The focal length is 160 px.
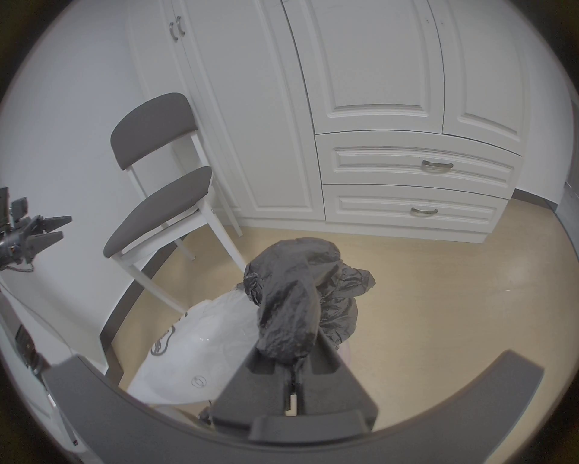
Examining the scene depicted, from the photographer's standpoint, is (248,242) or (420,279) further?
(248,242)

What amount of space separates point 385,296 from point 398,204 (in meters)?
0.332

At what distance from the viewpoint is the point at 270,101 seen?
1.342ft

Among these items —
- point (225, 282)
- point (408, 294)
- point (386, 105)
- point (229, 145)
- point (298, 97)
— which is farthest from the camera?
point (225, 282)

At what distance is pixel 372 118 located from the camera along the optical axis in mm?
355

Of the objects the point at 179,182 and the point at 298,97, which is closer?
the point at 298,97

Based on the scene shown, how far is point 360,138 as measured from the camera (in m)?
0.409

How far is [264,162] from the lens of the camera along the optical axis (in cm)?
58.5

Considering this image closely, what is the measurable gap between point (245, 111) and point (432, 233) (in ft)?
2.901

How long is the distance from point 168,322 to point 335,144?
1.003 metres

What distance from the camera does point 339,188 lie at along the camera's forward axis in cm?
55.9

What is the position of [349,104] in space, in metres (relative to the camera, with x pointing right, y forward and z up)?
(0.170, 0.353, 0.362)

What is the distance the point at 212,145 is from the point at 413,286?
3.210ft

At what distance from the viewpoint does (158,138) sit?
1.487ft

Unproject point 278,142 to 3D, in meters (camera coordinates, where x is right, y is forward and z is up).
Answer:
(-0.039, 0.510, 0.318)

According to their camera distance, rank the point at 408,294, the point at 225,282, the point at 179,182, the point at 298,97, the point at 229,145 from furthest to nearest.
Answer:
1. the point at 225,282
2. the point at 229,145
3. the point at 179,182
4. the point at 408,294
5. the point at 298,97

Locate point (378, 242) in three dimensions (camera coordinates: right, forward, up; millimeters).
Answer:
(393, 635, -43)

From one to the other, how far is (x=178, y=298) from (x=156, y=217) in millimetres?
554

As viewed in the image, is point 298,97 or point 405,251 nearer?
point 298,97

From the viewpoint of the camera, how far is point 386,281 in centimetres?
50.0

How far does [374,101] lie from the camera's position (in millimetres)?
320

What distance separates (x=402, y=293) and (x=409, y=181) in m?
0.382

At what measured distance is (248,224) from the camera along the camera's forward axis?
926mm
